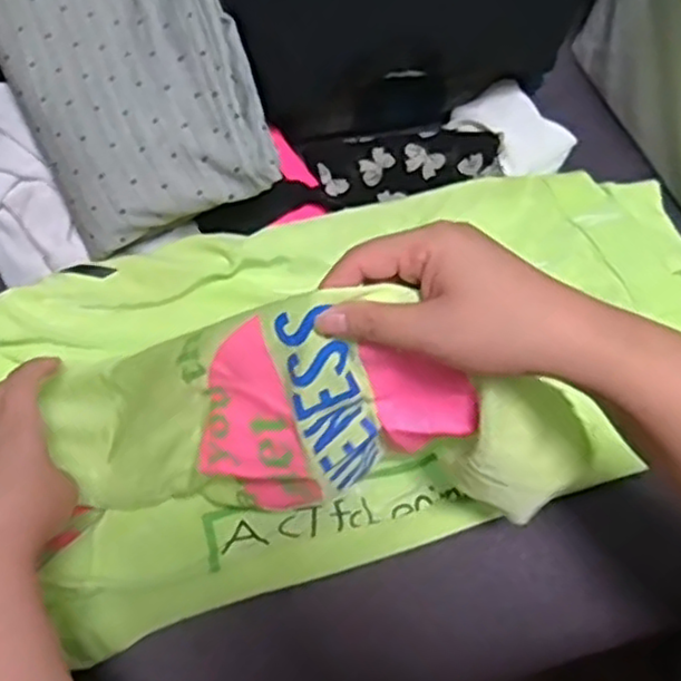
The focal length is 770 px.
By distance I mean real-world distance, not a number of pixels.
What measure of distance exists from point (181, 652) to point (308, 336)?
0.242m

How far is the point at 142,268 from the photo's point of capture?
0.589 meters

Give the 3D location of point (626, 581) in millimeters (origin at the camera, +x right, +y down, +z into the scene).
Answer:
(204, 174, 569)

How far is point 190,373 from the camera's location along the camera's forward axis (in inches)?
18.22

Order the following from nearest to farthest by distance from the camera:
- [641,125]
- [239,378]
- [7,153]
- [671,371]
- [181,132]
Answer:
[671,371] → [239,378] → [181,132] → [7,153] → [641,125]

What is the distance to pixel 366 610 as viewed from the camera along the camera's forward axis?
52.8 centimetres

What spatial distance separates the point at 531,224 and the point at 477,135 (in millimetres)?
95

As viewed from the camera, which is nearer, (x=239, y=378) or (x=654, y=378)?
(x=654, y=378)

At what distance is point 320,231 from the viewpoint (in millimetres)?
638

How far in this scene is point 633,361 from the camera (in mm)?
374

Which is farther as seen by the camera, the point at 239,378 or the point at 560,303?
the point at 239,378

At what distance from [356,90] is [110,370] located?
14.21 inches

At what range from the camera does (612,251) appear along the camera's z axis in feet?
2.307

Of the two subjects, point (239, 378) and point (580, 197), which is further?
point (580, 197)

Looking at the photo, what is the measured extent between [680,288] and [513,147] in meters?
0.191

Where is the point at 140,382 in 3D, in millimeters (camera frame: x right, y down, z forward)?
(-138, 29, 517)

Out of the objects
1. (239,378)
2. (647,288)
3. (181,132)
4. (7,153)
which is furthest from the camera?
(647,288)

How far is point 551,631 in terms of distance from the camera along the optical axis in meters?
0.556

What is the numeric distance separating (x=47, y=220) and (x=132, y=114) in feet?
0.380

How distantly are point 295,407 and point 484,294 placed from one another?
0.408 feet

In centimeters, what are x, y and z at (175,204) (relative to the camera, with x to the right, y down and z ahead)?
(-12.1, -9.9, 55.5)

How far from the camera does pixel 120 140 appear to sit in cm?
55.3

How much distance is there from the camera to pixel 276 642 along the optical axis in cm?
50.4
